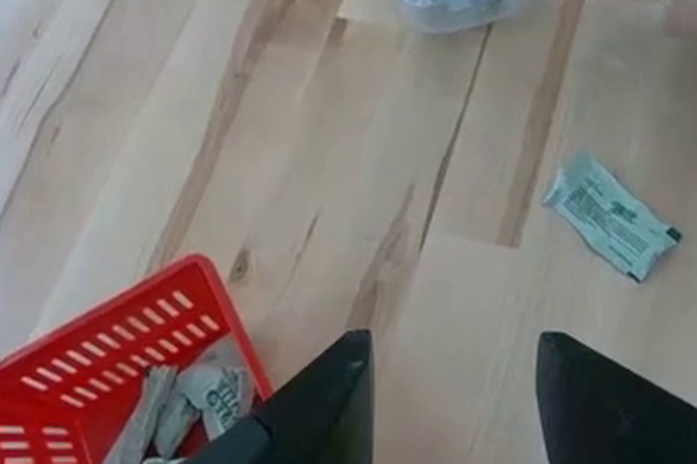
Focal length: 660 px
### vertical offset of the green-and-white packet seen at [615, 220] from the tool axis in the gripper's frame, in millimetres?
36 down

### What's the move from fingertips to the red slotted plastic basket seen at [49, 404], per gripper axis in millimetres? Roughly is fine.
162 left, 106 down and 145 forward

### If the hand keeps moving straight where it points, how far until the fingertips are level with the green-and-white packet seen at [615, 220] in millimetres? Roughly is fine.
190

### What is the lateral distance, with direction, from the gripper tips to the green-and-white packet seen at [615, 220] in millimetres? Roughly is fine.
89 right

